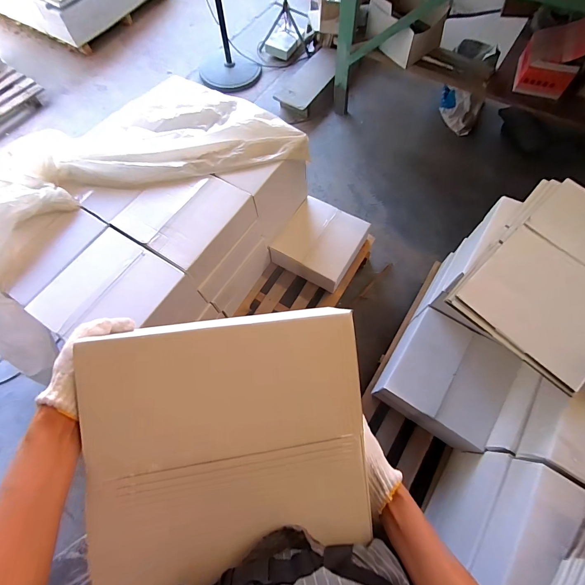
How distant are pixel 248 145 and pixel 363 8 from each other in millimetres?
1210

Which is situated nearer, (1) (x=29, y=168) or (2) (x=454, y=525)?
(2) (x=454, y=525)

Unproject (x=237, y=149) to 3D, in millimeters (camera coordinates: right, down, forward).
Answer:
(-184, -479, 1027)

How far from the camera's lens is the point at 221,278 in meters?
1.078

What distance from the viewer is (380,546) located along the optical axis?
36.6 cm

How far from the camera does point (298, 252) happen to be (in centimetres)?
130.2

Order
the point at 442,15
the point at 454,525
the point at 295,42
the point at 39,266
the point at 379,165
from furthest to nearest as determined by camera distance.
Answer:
the point at 295,42, the point at 379,165, the point at 442,15, the point at 39,266, the point at 454,525

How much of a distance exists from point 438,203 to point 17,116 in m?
2.513

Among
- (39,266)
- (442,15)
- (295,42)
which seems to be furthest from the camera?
(295,42)

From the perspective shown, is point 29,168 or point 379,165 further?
point 379,165

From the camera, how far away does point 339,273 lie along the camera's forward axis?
1.256 m

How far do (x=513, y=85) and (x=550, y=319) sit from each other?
3.976 feet

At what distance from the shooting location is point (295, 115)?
1788mm

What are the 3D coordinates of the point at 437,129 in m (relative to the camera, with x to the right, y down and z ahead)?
(0.865, -0.970, 1.829)

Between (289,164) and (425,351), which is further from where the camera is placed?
(289,164)

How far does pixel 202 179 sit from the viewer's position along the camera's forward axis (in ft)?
3.318

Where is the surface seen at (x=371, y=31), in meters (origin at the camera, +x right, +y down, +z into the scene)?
(0.385, -1.277, 1.506)

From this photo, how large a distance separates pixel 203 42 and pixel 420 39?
1670 millimetres

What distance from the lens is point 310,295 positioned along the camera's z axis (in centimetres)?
130.6

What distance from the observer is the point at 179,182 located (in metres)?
1.001

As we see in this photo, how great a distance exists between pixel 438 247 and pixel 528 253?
2.335 ft

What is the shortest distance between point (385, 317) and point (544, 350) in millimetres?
584

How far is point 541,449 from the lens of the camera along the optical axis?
2.216 ft
